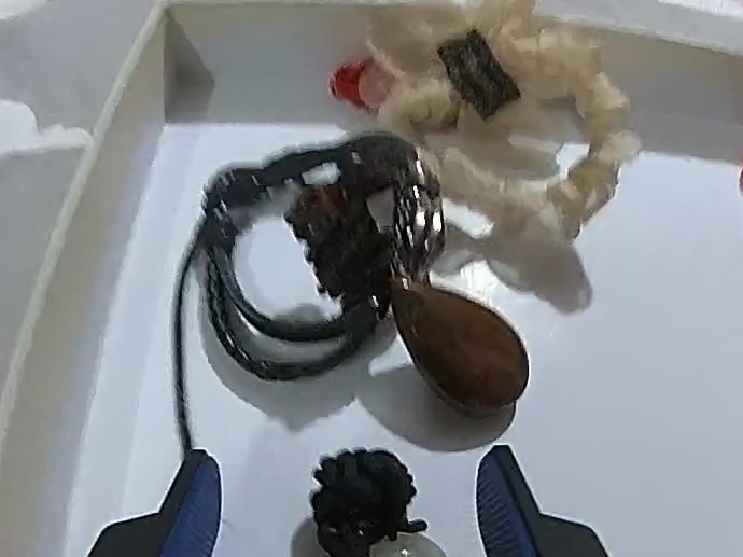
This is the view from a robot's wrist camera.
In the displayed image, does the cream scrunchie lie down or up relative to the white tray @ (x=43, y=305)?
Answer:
Up.
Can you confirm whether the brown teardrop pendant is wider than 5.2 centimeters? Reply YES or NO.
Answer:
NO.
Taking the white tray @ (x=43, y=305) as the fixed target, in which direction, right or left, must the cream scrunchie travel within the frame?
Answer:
Left.
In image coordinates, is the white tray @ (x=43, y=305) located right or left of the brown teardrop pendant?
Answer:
Left.
